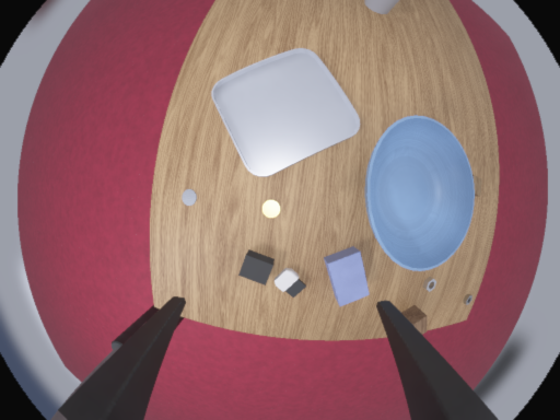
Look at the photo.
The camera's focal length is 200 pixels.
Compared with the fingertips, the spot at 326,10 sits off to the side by 0.072 m right.
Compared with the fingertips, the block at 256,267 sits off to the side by 0.028 m left.
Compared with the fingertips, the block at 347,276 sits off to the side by 0.073 m right.
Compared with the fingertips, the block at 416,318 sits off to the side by 0.194 m right.
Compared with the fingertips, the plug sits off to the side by 0.008 m right.
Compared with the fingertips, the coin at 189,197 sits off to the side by 0.113 m left.
